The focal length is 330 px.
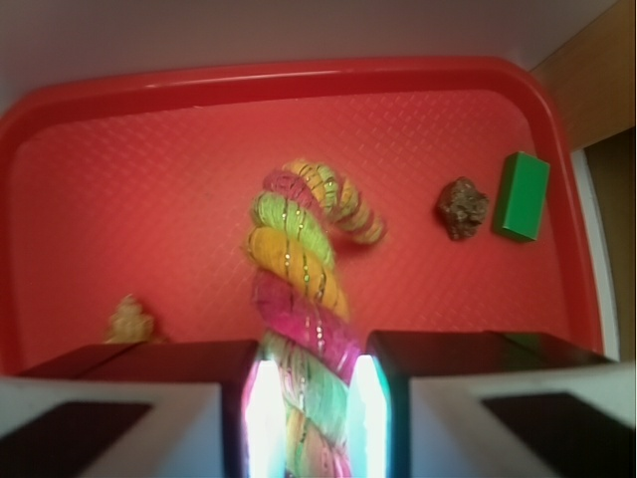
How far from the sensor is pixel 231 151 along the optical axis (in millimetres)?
219

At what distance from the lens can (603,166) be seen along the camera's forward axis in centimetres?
24.9

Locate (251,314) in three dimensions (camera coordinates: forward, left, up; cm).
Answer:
(21.0, 3.3, -4.5)

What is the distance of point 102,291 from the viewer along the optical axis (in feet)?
0.66

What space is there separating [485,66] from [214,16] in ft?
0.64

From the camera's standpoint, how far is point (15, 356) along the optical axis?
188 millimetres

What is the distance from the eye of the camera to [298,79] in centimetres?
22.1

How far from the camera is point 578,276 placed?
23.1 centimetres

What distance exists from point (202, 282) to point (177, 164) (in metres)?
0.08

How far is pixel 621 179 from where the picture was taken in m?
0.24

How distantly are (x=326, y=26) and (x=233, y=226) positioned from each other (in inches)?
5.44

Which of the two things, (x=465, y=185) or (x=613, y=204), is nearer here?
(x=465, y=185)

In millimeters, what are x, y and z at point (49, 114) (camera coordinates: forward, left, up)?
(203, 168, 86)

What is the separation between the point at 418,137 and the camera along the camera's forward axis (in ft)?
0.78

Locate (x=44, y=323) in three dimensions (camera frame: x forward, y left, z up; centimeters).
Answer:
(19.5, 16.3, -5.0)

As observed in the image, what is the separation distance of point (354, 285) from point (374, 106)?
0.424ft

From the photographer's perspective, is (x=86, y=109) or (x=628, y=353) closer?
(x=86, y=109)

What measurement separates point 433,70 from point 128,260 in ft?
0.81

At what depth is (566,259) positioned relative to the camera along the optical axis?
236mm

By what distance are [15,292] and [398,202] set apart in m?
0.26
